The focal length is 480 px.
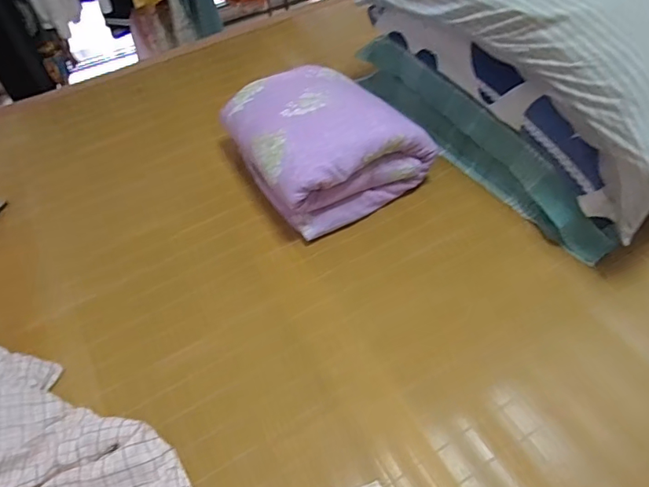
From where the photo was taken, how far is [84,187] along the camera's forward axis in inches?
42.68

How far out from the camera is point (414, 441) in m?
0.688

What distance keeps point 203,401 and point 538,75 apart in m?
0.731

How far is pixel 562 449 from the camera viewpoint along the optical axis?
2.205ft

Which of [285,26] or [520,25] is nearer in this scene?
[520,25]

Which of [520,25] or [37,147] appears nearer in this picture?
[520,25]

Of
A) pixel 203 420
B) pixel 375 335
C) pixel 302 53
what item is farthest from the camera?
pixel 302 53

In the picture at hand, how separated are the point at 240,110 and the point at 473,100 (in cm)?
47.3

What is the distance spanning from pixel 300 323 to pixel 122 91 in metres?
0.906

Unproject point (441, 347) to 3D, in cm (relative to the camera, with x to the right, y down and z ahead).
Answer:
(18.7, 16.7, 77.5)

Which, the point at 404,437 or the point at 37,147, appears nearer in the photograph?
the point at 404,437

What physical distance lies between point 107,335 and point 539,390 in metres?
0.710

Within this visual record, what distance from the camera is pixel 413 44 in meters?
1.041

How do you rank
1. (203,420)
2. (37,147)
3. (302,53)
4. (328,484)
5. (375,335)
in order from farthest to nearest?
(302,53), (37,147), (375,335), (203,420), (328,484)

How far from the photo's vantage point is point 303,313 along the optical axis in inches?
33.13

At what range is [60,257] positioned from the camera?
0.963 m

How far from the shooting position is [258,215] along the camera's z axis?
99.0cm

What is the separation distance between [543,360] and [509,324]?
0.071 m

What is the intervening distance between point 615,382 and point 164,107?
116.4cm

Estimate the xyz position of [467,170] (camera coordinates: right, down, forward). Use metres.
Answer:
(0.310, -0.159, 1.047)

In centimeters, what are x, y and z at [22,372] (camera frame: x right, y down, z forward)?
(-46.1, 19.7, 73.9)

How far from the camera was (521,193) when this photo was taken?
37.05 inches

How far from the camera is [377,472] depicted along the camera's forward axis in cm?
66.2
